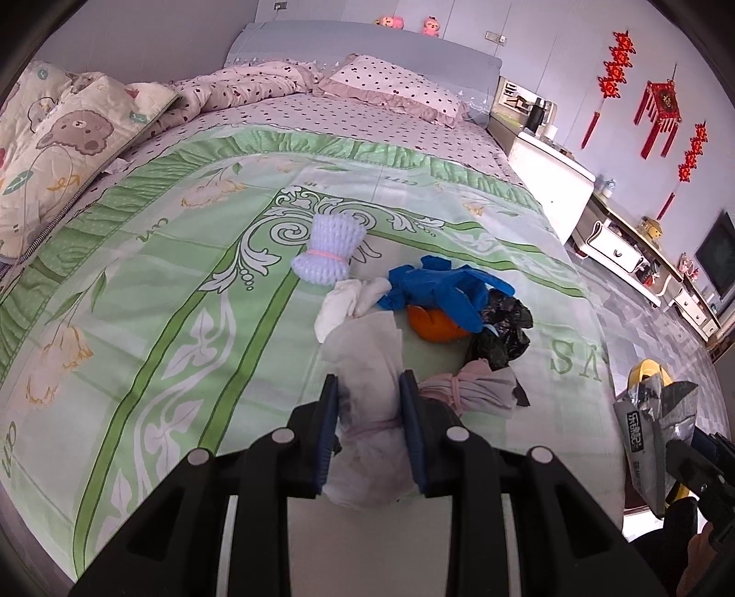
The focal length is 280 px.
For the pink-tied wad at (468,391) and the white tissue at (348,301), which is farther from the camera? Use a full sentence.
=> Of the pink-tied wad at (468,391) and the white tissue at (348,301), the camera is farther from the white tissue.
Which is farther from the spot the photo was taken from, the surface at (396,425) or the blue glove at (440,289)? Use a full sentence.
=> Seen from the camera, of the surface at (396,425) and the blue glove at (440,289) the further one is the blue glove at (440,289).
Depth to the green bedspread at (183,275), please. Use a full sentence.
=> The distance between the lens and the green bedspread at (183,275) is 26.3 centimeters.
ok so the black plastic bag at (503,331) and the crumpled white paper wad at (367,367), which one is further away from the camera in this shot
Use a full sentence.
=> Out of the black plastic bag at (503,331) and the crumpled white paper wad at (367,367), the one further from the camera is the black plastic bag.
distance from camera to the orange peel at (437,329)? Use a full sentence.
=> From the look of it, the orange peel at (437,329) is 25.5 centimeters from the camera.
